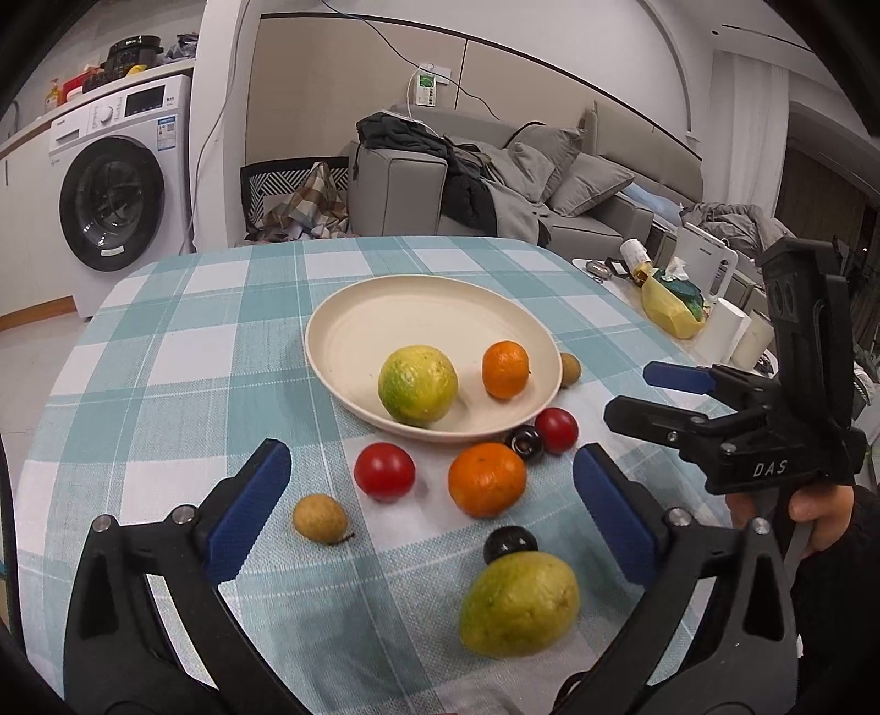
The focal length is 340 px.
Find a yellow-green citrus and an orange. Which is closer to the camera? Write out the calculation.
Yellow-green citrus: pixel (417, 385), depth ≈ 18.3 cm
Orange: pixel (505, 370), depth ≈ 22.0 cm
Compare the depths: 18.3 < 22.0
Closer to the camera: yellow-green citrus
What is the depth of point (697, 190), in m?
2.22
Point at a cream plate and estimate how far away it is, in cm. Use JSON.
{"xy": [385, 308], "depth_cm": 31.1}
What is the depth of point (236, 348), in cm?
24.8
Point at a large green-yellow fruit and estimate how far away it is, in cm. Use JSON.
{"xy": [518, 604], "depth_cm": 9.3}
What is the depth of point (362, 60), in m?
1.12
